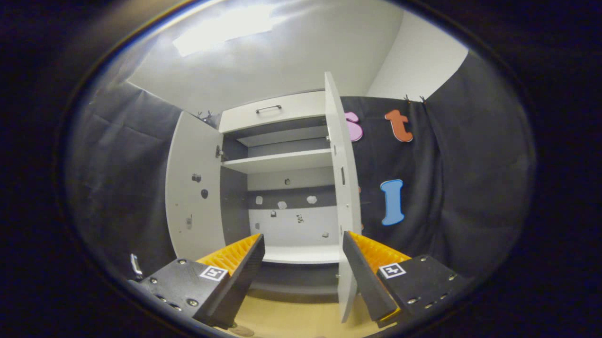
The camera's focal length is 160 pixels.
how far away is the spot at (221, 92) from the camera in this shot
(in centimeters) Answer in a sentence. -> The distance between the lens and the spot at (221, 92) is 186.7 centimeters.
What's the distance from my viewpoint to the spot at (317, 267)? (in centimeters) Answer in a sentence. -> From the viewpoint of this photo, the spot at (317, 267) is 68.0 centimeters away.
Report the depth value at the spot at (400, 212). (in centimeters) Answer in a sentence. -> From where the picture was taken, the spot at (400, 212) is about 79.2 centimeters away.
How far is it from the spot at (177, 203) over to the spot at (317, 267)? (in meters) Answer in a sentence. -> Measured in 3D, the distance from the spot at (177, 203) to the spot at (317, 267) is 0.771 meters.
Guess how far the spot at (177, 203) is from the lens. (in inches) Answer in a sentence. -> The estimated depth of the spot at (177, 203) from the camera is 12.9 inches.
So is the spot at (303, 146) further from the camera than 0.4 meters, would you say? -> Yes.
